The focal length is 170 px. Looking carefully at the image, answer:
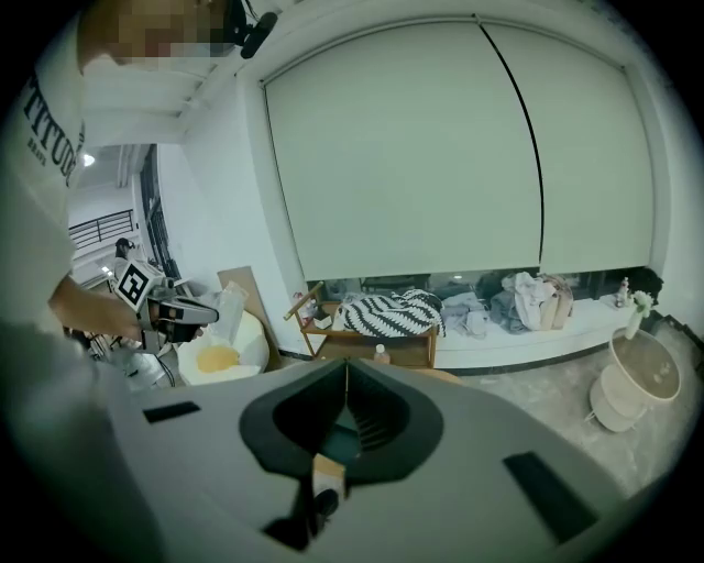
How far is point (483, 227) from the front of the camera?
0.802m

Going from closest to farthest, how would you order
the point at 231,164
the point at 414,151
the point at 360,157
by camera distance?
1. the point at 414,151
2. the point at 360,157
3. the point at 231,164

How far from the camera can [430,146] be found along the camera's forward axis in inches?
29.25

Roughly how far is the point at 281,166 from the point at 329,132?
0.454 metres

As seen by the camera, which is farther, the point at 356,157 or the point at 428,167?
the point at 356,157

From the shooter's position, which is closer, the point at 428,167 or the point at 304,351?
the point at 428,167

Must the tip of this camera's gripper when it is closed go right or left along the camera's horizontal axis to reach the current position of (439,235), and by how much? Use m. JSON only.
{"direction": "right", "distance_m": 0.550}

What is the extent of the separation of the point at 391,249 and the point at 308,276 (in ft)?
2.333

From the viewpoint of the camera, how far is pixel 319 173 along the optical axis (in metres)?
1.017

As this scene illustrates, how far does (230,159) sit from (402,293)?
1.595 meters

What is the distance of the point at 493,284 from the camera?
109.1 cm

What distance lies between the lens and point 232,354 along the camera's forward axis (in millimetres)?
1276

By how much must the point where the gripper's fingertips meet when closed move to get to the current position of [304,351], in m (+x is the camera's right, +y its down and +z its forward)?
(-0.411, 0.615, 1.337)

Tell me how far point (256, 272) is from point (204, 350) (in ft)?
3.088

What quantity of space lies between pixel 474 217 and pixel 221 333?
1.207 meters

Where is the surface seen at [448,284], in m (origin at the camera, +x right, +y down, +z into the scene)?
(0.910, 0.046, 1.400)

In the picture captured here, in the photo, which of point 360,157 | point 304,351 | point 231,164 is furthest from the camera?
point 304,351

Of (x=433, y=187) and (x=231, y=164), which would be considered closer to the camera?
(x=433, y=187)

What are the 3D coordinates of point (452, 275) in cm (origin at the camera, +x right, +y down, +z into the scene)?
(94.3, -3.5, 137.8)

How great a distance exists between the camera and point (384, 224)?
1010 mm

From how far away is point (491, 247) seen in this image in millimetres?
824

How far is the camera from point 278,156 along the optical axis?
1060 millimetres

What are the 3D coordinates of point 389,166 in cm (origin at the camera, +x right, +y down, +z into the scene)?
(24.1, -67.0, 86.5)

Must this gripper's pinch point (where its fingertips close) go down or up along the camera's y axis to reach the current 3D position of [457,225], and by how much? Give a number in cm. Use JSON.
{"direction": "up", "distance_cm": 36.8}

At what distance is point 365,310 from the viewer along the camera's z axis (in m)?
0.791

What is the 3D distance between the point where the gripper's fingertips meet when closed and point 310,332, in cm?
80.4

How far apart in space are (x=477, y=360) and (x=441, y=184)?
3.804ft
